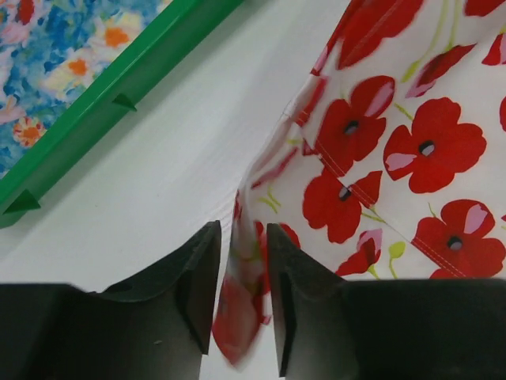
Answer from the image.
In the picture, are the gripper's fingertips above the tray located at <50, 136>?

No.

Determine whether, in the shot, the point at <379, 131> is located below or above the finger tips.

In the shot, the point at <379, 131> is above the finger tips.

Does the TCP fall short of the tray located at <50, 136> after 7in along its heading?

No

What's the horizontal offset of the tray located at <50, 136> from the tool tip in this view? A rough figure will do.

That's 13cm left.

